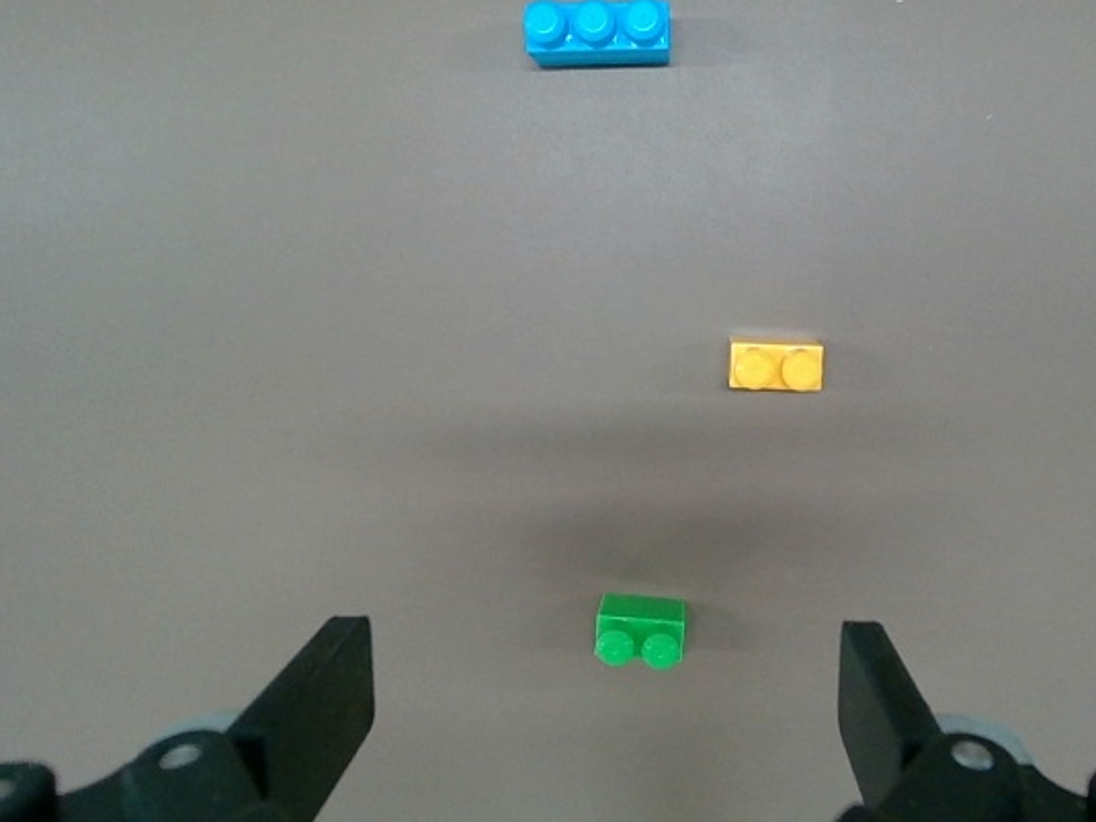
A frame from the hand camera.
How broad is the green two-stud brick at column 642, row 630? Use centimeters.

6.4 cm.

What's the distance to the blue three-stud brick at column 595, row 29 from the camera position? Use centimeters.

51.0 cm.

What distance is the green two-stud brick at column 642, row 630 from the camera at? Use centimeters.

56.1 cm.

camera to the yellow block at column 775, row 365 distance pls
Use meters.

0.535 m.

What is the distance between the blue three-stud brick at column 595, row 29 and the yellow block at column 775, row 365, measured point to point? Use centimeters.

24.9 cm.

